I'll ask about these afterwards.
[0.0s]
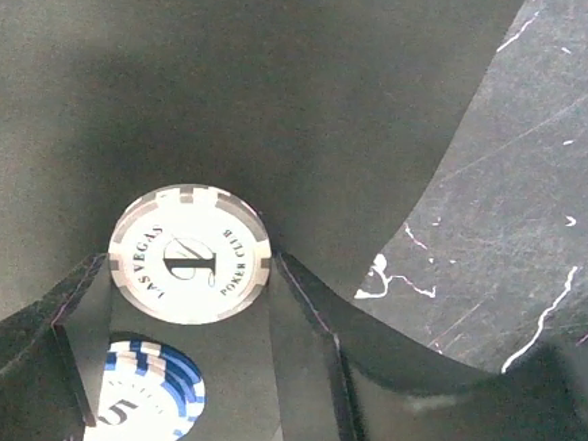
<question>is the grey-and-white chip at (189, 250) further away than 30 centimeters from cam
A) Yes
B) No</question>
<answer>B) No</answer>
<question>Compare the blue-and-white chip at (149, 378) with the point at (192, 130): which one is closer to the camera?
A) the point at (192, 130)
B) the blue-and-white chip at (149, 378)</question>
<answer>A) the point at (192, 130)</answer>
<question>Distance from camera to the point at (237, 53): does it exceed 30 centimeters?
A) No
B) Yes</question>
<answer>A) No</answer>
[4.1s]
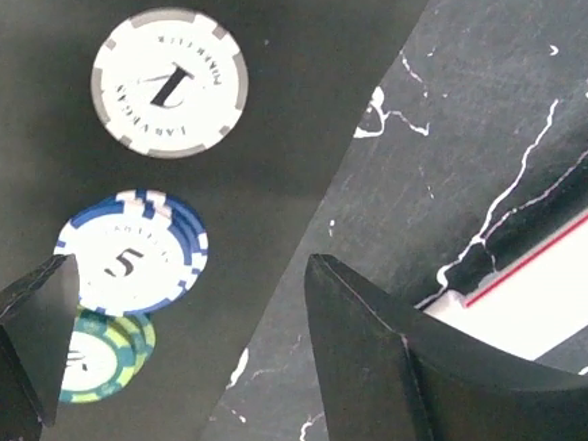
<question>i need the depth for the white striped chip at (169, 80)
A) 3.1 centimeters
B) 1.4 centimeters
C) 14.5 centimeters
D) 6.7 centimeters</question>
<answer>C) 14.5 centimeters</answer>
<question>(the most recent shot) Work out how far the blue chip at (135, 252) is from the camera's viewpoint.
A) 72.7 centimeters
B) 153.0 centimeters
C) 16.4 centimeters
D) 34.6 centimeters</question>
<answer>C) 16.4 centimeters</answer>
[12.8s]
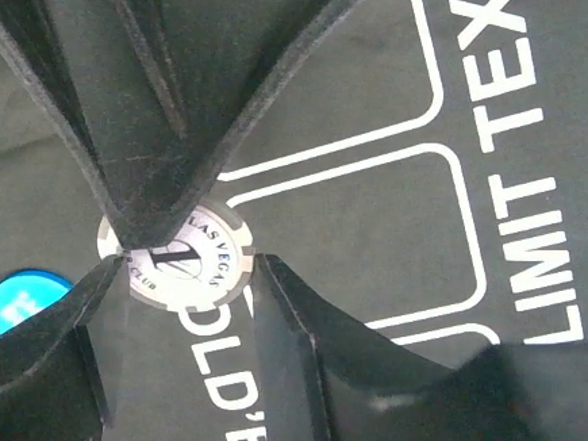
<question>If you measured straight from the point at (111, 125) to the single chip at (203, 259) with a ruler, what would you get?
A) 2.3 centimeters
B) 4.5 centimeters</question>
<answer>B) 4.5 centimeters</answer>
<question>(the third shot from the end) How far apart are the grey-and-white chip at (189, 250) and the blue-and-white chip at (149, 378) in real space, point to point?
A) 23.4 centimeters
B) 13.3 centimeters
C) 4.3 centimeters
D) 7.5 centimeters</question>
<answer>C) 4.3 centimeters</answer>
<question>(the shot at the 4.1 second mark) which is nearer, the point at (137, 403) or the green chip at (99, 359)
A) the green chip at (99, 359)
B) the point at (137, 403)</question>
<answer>A) the green chip at (99, 359)</answer>
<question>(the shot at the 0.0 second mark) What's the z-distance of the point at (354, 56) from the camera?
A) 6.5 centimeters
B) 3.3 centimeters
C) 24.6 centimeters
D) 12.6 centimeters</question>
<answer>D) 12.6 centimeters</answer>
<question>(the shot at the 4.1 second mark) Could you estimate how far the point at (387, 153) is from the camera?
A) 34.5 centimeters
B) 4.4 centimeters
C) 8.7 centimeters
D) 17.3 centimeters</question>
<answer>D) 17.3 centimeters</answer>
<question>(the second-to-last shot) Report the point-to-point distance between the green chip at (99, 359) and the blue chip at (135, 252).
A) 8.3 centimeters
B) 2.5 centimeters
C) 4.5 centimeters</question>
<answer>C) 4.5 centimeters</answer>
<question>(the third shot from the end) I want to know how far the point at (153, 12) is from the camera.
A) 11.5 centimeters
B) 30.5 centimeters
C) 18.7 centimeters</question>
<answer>A) 11.5 centimeters</answer>
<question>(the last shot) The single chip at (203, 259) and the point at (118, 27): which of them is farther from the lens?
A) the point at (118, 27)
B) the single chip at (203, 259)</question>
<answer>B) the single chip at (203, 259)</answer>
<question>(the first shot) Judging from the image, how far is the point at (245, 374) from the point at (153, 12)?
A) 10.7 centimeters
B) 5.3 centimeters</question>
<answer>A) 10.7 centimeters</answer>
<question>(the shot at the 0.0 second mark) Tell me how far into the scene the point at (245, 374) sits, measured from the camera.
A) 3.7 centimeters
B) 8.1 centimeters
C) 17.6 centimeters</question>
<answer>C) 17.6 centimeters</answer>
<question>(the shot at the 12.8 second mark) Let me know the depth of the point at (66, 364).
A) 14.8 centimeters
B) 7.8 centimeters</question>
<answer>B) 7.8 centimeters</answer>
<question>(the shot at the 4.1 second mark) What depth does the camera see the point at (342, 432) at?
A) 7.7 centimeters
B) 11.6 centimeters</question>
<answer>B) 11.6 centimeters</answer>
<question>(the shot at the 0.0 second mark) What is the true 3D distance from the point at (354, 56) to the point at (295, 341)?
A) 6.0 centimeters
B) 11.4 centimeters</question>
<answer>A) 6.0 centimeters</answer>
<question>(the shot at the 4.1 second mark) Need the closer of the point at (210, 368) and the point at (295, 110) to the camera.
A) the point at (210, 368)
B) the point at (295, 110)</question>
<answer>B) the point at (295, 110)</answer>
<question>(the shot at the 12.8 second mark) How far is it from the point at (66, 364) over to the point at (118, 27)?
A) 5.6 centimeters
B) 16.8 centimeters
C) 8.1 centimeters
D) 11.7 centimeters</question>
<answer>A) 5.6 centimeters</answer>
